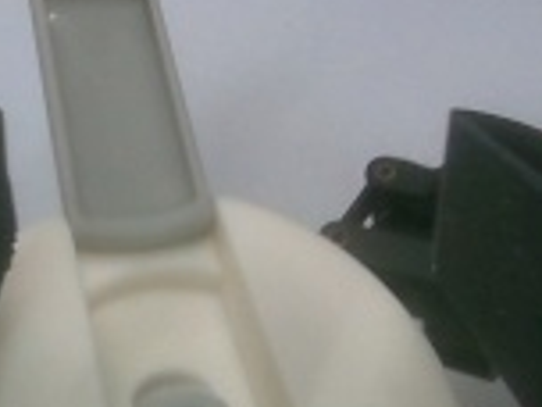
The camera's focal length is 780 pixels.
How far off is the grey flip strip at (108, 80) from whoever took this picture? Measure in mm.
Its depth is about 131 millimetres.
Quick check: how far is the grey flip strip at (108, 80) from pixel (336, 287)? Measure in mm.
approx 51 millimetres
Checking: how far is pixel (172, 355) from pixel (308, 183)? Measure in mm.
The distance is about 190 millimetres.
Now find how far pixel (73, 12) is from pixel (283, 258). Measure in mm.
My estimate is 60 millimetres.
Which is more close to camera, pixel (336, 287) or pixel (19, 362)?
It looks like pixel (19, 362) is nearer.
